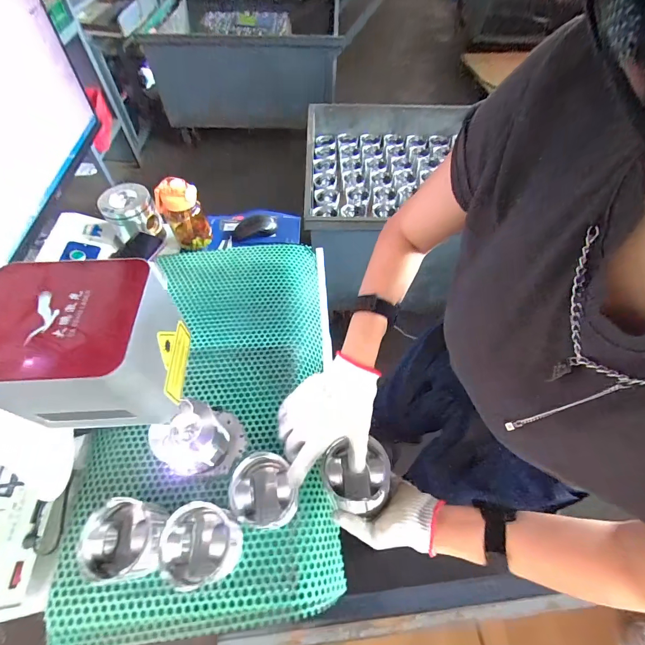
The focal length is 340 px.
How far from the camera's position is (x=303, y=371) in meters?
0.67

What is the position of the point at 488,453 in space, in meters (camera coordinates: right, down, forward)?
(0.217, 0.172, 0.446)

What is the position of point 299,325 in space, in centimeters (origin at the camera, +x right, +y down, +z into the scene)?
(-5.0, 0.5, 73.0)

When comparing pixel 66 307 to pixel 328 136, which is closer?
pixel 66 307

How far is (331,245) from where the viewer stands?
3.767 feet

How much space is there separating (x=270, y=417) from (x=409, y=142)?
1.47 meters

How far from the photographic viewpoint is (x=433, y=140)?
162.3cm

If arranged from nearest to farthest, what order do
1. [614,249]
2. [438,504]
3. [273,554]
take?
[614,249], [438,504], [273,554]

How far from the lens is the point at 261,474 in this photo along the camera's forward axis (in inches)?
20.77

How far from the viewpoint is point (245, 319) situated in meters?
0.72

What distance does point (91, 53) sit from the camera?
5.828ft

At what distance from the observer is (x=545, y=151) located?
9.07 inches

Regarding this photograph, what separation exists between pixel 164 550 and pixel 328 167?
1383mm

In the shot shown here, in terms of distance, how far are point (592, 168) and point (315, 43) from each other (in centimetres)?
225.2

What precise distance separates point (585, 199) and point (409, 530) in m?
0.39

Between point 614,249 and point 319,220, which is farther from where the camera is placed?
point 319,220

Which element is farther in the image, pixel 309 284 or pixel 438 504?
pixel 309 284

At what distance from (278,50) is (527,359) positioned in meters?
2.16

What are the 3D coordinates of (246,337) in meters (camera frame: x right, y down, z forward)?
(-0.157, 0.030, 0.699)

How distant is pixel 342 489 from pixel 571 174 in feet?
1.42

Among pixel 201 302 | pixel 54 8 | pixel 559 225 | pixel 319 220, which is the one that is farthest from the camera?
pixel 54 8

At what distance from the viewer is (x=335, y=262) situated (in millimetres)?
1219

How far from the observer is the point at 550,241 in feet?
0.79
